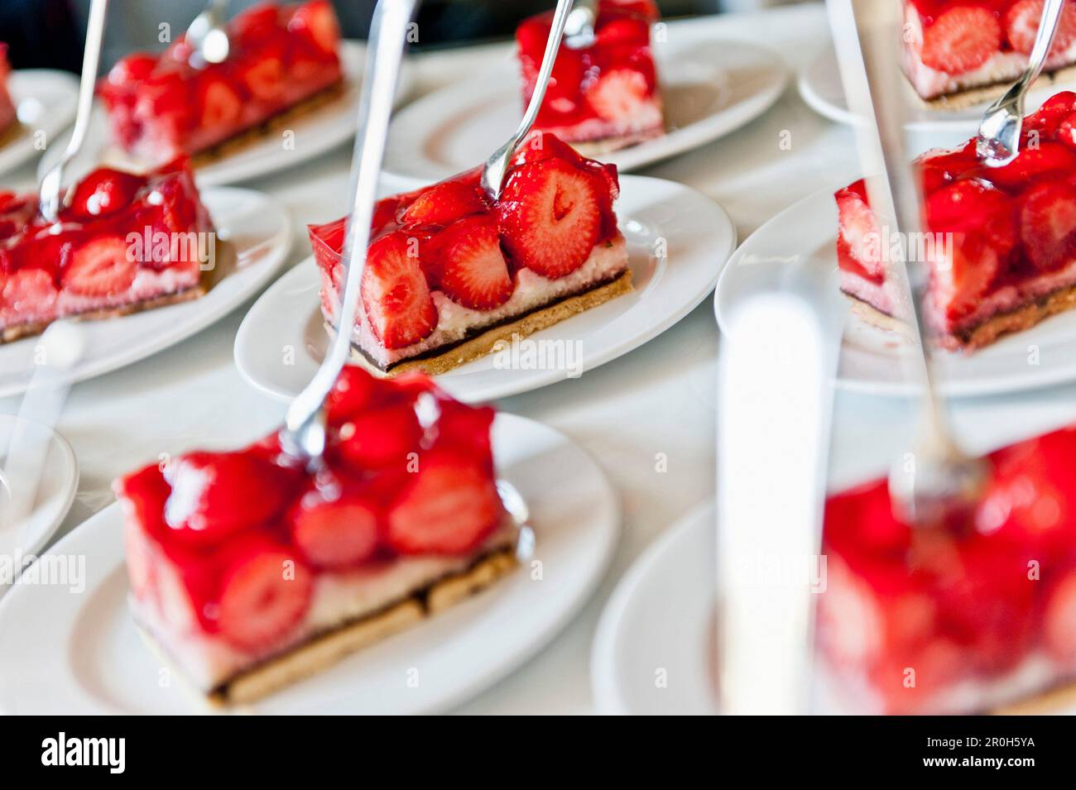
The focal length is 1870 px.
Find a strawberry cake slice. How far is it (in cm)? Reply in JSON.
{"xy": [316, 538], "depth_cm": 51.6}
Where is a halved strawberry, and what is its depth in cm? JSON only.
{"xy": [222, 495], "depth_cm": 51.5}
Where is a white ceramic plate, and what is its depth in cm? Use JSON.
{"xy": [584, 330], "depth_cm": 66.0}
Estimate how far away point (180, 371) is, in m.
0.692
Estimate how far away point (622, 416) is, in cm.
59.7
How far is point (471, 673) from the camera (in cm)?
49.5
